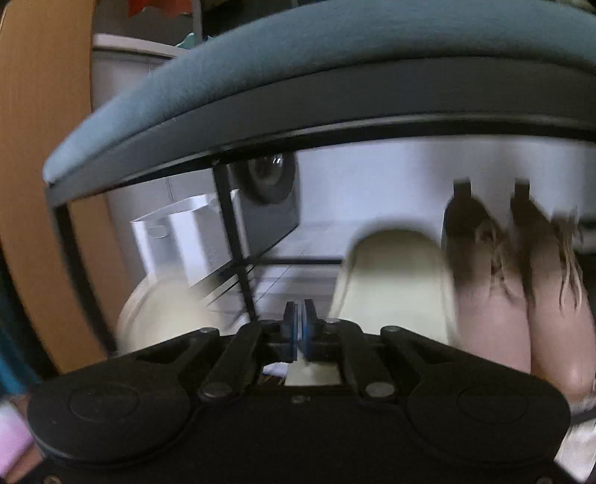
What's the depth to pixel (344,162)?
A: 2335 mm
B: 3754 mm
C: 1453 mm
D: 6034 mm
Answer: C: 1453 mm
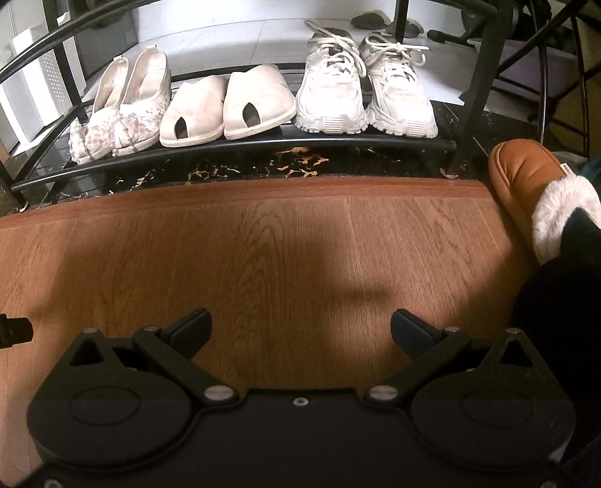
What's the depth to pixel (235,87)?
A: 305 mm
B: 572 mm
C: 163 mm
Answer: A: 305 mm
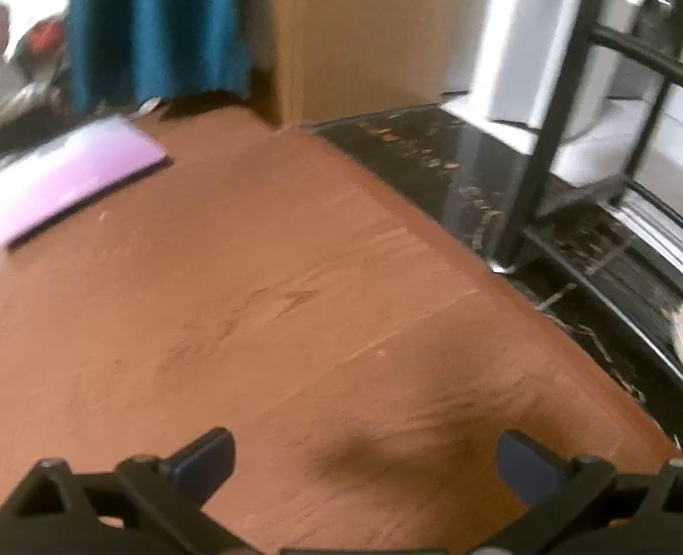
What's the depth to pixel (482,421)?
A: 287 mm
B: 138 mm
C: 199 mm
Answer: A: 287 mm
